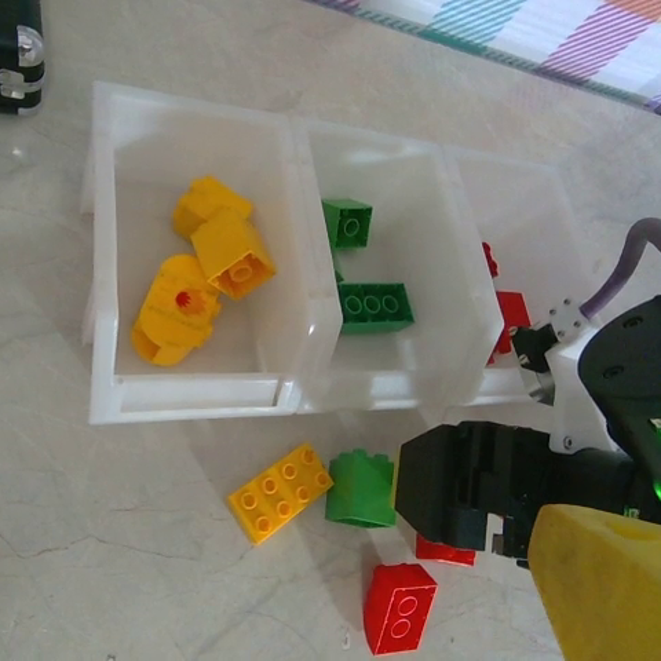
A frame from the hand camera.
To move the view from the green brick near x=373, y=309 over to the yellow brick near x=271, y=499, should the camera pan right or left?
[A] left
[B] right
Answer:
A
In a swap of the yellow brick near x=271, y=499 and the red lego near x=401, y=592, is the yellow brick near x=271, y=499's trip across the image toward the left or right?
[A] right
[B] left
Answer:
A
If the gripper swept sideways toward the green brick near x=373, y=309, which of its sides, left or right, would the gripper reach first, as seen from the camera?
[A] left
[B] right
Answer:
A
